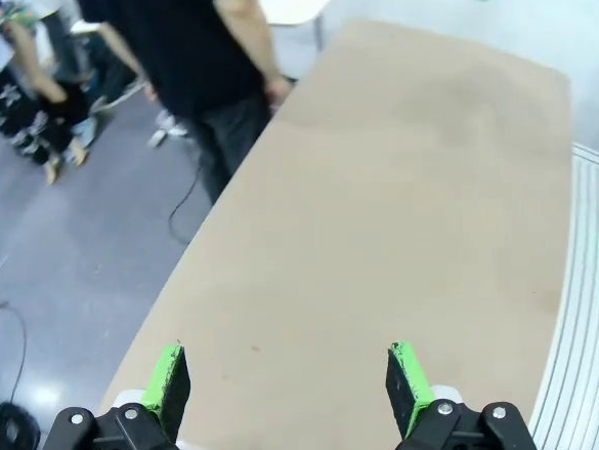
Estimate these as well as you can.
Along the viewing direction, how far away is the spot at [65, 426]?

0.07 meters

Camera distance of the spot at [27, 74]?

1.71 meters

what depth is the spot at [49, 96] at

1.92 meters

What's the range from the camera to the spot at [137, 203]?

1.86 meters

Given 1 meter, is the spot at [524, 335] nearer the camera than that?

Yes

